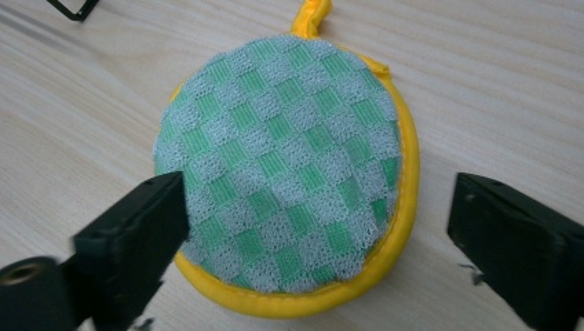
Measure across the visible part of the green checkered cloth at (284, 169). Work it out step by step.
True span ~ 10.2 cm
Opposite edges: (245, 45), (322, 286)
Span in the image = sqrt((322 - 245)**2 + (286 - 45)**2) = 253 px
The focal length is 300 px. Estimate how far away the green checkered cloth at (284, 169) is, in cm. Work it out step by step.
Distance = focal length * true span / span in the image = 300 * 10.2 / 253 = 12.1 cm
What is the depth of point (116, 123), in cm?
16.4
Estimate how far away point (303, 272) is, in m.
0.106
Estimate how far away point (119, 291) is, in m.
0.061
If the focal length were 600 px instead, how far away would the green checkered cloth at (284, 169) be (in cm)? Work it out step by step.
Distance = focal length * true span / span in the image = 600 * 10.2 / 253 = 24.2 cm
